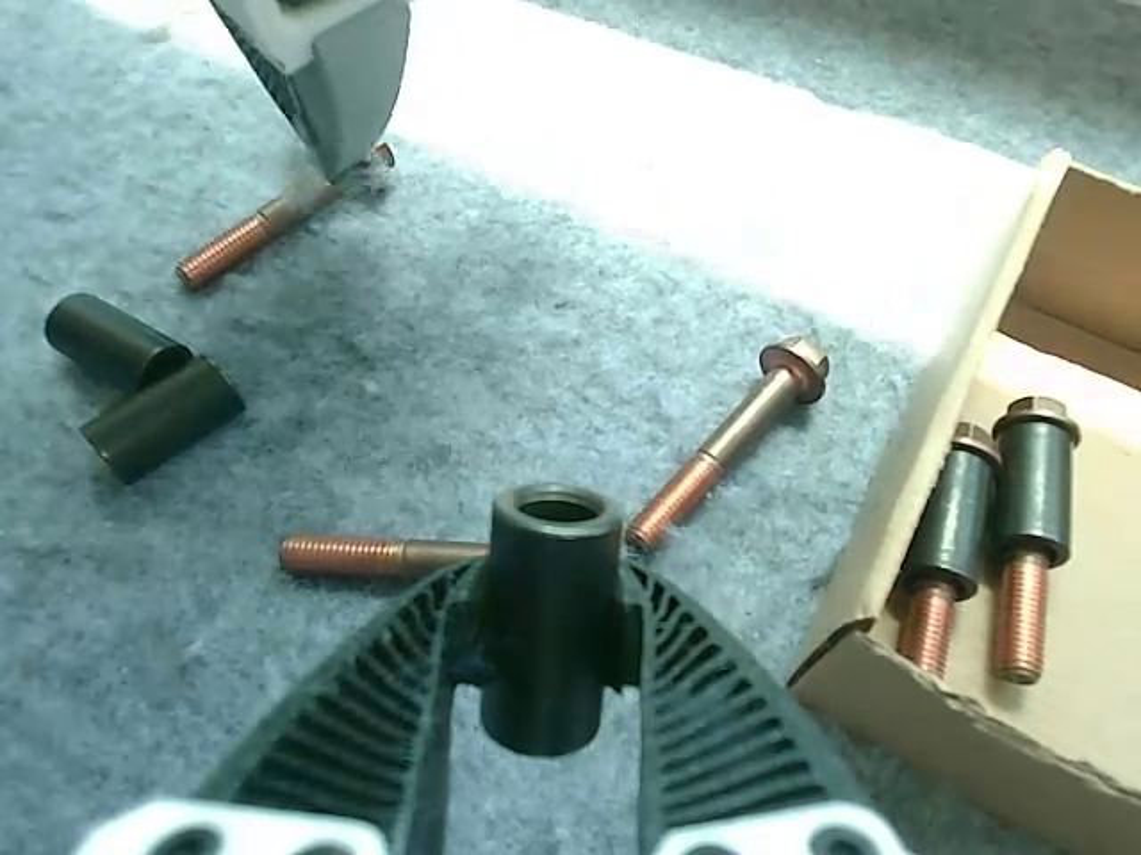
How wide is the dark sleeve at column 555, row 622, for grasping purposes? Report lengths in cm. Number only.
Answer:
2
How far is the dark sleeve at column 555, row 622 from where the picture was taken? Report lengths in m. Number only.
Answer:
0.11
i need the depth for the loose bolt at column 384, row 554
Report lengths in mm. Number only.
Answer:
189
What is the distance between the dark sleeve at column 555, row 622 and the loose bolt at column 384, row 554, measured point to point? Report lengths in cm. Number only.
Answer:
9
